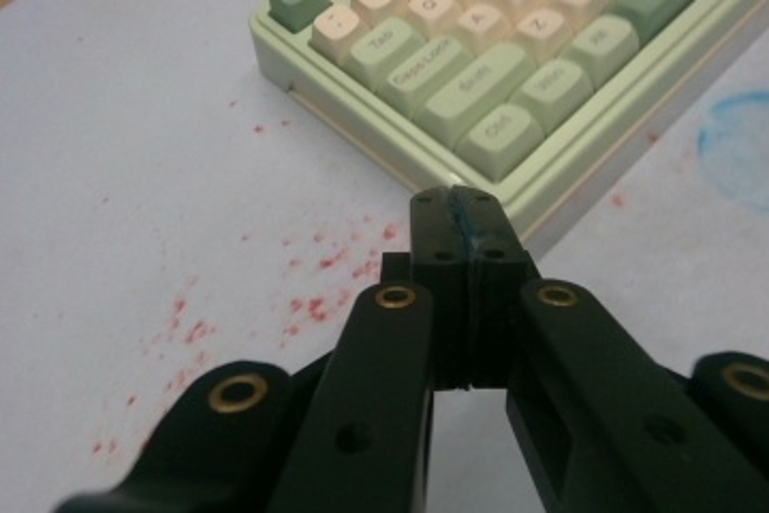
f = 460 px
Does the Ctrl key stretch wider than 4cm? (yes/no)
Answer:
no
